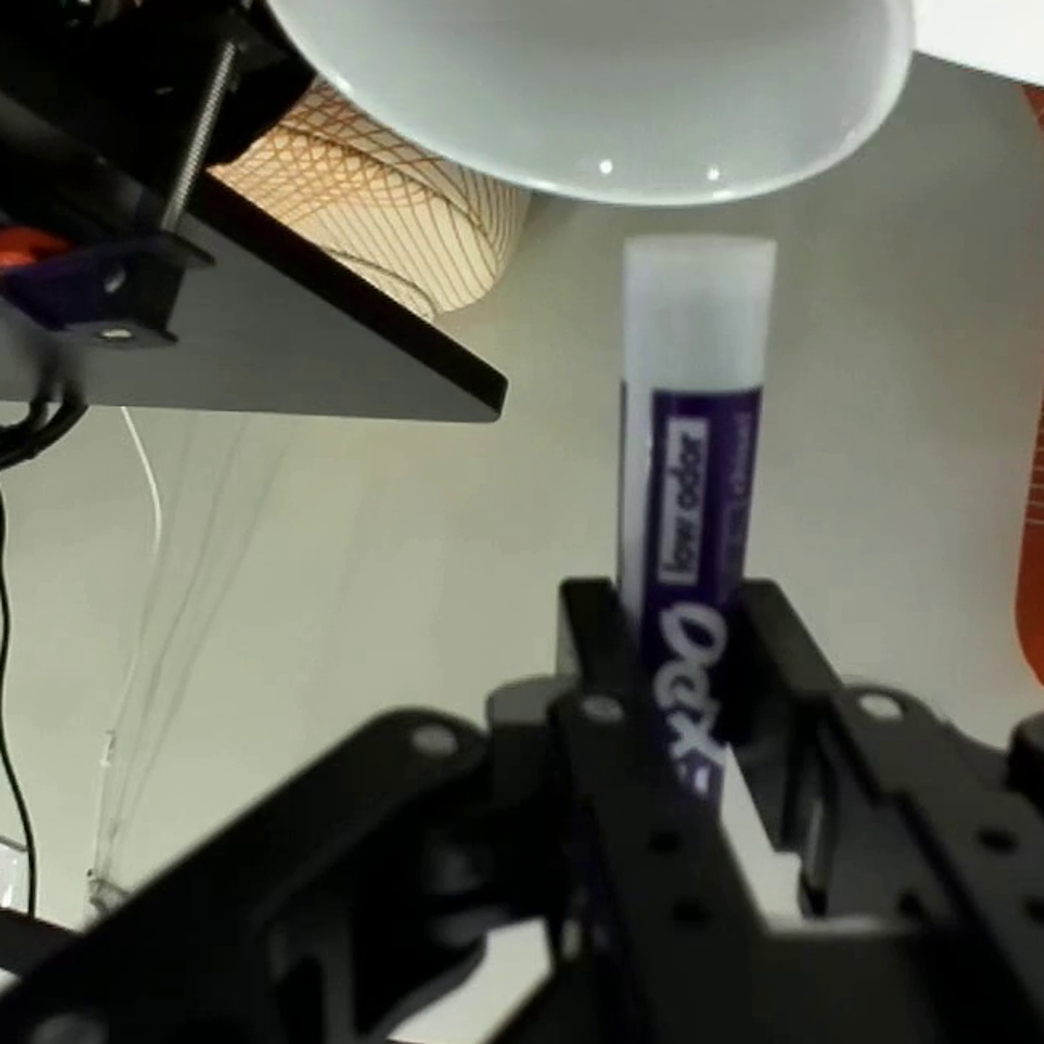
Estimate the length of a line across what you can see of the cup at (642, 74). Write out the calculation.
Real span ≈ 8.8 cm
Edge pixels: (323, 74), (905, 74)
Span in the image = 905 − 323 = 582 px
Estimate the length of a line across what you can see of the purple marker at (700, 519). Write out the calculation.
Real span ≈ 1.6 cm
Edge pixels: (620, 514), (747, 522)
Span in the image = √((747 − 620)² + (522 − 514)²) = 127 px
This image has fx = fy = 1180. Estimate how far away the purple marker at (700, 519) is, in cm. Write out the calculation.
Depth = focal length × real span ÷ span in the image = 1180 × 1.6 ÷ 127 = 14.9 cm
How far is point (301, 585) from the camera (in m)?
1.492
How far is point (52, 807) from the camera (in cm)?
160.9
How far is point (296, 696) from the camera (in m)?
1.448
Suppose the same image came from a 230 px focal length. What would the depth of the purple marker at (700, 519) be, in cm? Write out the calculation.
Depth = focal length × real span ÷ span in the image = 230 × 1.6 ÷ 127 = 2.9 cm
